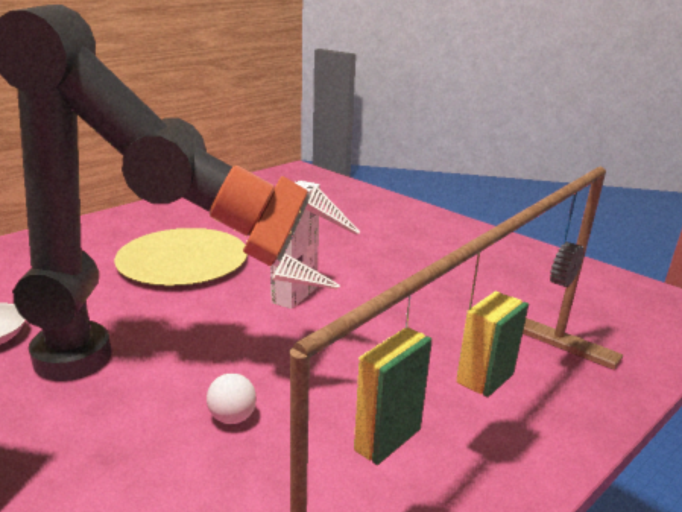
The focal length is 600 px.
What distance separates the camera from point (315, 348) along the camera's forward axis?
389mm

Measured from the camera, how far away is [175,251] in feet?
3.526

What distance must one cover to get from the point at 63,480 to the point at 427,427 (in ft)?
1.302

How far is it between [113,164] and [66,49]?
707 mm

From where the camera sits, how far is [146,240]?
109.0 cm

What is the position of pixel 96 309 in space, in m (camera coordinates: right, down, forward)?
(-0.373, 0.081, 0.890)

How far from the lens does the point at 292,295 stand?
90.5 centimetres

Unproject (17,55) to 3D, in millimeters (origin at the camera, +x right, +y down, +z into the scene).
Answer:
(-312, -194, 569)

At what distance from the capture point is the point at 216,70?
1.352 m

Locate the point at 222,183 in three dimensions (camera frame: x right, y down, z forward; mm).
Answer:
(-130, -80, 657)

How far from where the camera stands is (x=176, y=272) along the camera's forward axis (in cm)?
100.0

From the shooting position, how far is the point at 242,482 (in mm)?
599

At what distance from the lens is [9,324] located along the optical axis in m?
0.830

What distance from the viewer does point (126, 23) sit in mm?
1174
